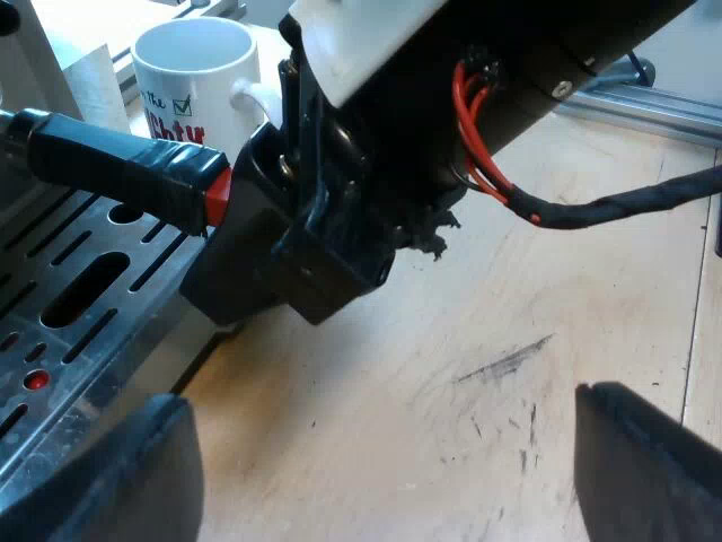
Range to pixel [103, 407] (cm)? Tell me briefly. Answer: I'd estimate 30.1 centimeters.
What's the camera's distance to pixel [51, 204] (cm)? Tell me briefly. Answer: Around 38.7 centimeters.
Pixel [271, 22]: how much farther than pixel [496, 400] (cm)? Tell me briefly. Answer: I'd say 34.9 centimeters.
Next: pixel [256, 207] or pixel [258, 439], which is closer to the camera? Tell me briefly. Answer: That would be pixel [256, 207].
